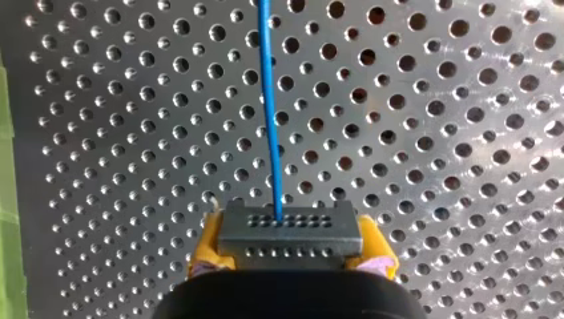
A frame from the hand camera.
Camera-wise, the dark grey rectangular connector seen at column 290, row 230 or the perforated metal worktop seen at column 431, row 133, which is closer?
The dark grey rectangular connector.
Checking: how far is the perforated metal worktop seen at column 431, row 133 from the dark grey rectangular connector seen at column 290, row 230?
13.1 centimetres.
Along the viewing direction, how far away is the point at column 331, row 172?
23.5 centimetres.
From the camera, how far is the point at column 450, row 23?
19.4 centimetres.
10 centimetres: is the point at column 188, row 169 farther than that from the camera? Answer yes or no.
Yes.
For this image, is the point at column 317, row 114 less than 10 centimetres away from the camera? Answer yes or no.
No.
